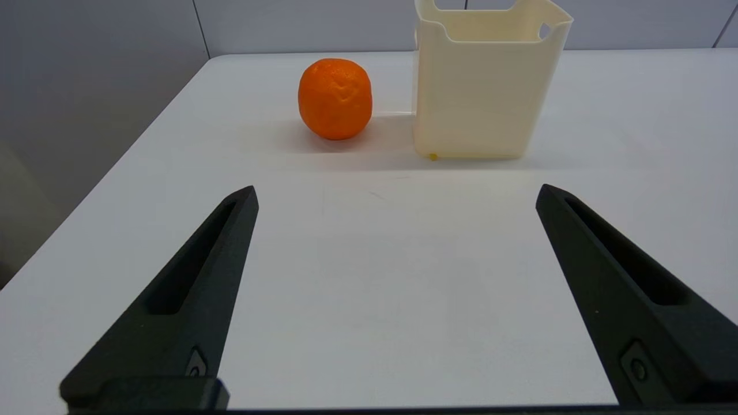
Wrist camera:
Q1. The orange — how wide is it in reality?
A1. The orange: about 7 cm.

